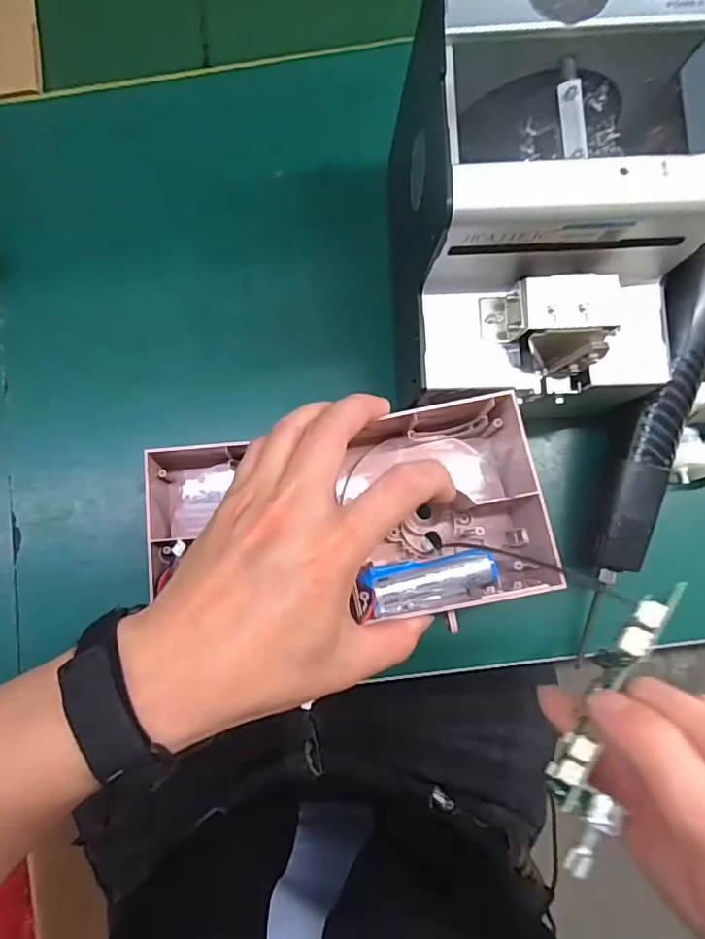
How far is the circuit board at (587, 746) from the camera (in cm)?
18.9
